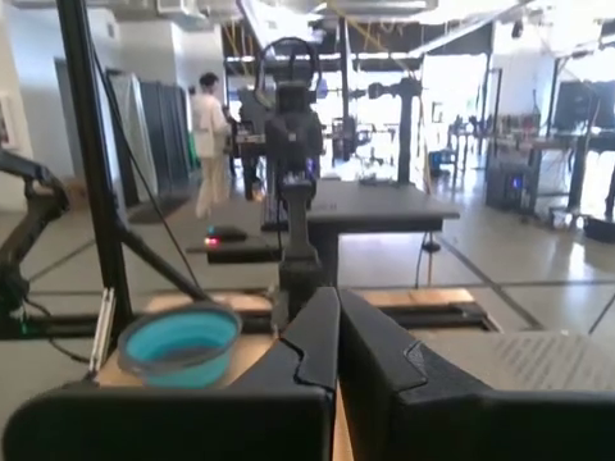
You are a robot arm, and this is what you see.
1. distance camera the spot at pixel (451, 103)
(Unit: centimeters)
491.9 centimeters.
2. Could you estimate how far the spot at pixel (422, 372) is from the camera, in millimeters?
63 millimeters.
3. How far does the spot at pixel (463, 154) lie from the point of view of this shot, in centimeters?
495.9 centimeters.
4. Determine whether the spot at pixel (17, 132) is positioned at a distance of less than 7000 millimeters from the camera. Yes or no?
Yes.
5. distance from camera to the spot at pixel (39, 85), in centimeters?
481.7 centimeters.
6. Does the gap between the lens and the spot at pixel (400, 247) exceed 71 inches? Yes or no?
Yes.
